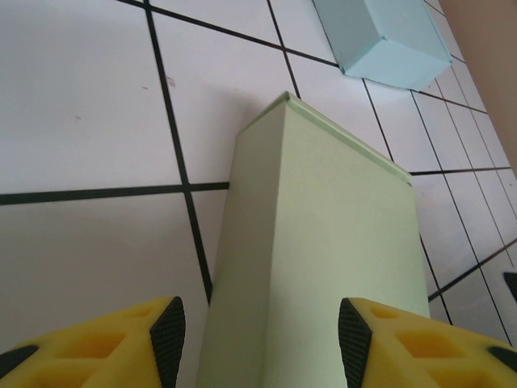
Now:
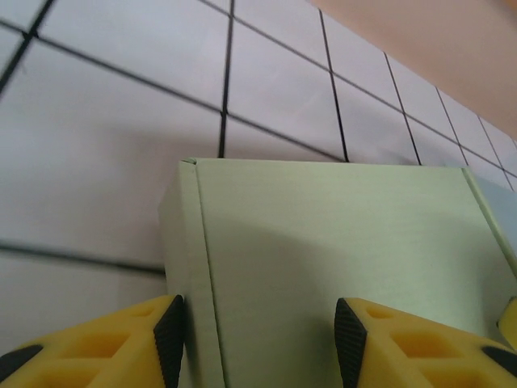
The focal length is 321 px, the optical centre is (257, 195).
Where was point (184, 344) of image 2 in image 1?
on the gripper
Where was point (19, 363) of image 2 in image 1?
on the gripper
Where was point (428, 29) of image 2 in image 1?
out of view
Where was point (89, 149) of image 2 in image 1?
out of view
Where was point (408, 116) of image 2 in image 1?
out of view
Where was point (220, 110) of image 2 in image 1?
out of view
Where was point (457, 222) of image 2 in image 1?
out of view
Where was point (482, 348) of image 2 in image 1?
on the gripper
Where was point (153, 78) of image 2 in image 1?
out of view
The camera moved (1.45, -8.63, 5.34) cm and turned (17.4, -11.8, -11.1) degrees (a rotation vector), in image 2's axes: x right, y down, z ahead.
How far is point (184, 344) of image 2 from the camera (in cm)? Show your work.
Match in image 1: it moves with the camera, so can't triangulate
Estimated depth ~ 9.1 cm
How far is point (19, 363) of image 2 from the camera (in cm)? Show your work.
Match in image 1: it moves with the camera, so can't triangulate
Estimated depth ~ 5.9 cm
